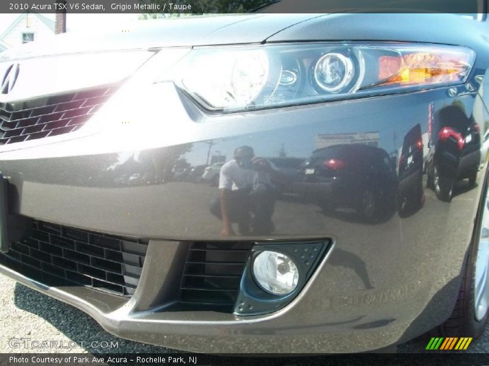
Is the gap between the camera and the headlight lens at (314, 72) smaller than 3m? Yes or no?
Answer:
yes
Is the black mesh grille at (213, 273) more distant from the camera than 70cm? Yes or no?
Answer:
yes
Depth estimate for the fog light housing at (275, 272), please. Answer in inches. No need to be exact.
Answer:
53
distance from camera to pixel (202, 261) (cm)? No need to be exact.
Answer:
136
